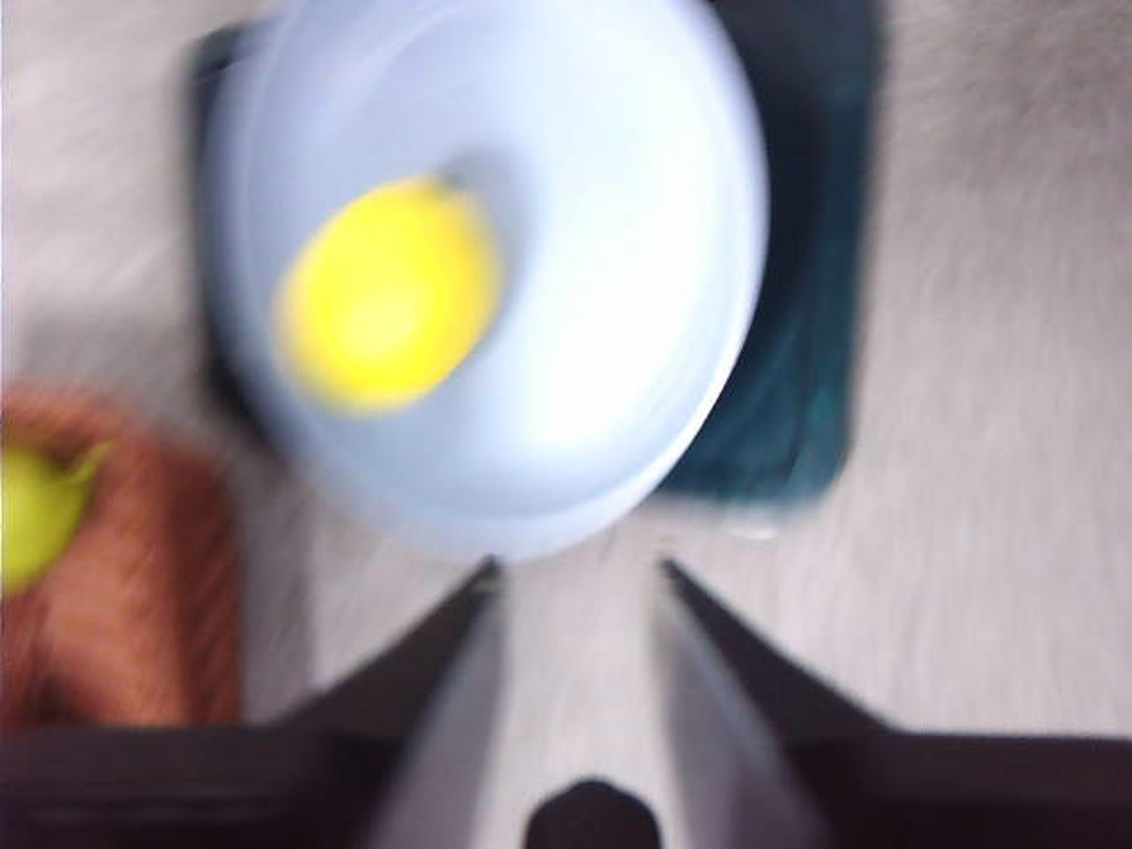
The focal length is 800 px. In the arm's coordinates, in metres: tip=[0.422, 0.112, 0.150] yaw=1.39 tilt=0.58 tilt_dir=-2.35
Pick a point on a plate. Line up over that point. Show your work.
Plate: pixel (637, 266)
Spot straight below the gripper: (787, 501)
Error right in the image ≈ -0.044 m
Error up in the image ≈ 0.069 m
Image right, in the arm's axes = (cos(yaw), sin(yaw)) = (cos(1.39), sin(1.39)) = (0.180, 0.984)
Image up, in the arm's axes = (-sin(yaw), cos(yaw)) = (-0.984, 0.180)
Move = error right * image right + error up * image up = -0.044 * (0.180, 0.984) + 0.069 * (-0.984, 0.180) = (-0.076, -0.031) m
New position = tip + move = (0.422, 0.112) + (-0.076, -0.031) = (0.346, 0.081) m
Length of the move = sqrt((-0.076)^2 + (-0.031)^2) = 0.082 m
Already lined up (within 0.02 m)? 0.082 >= 0.02, so no
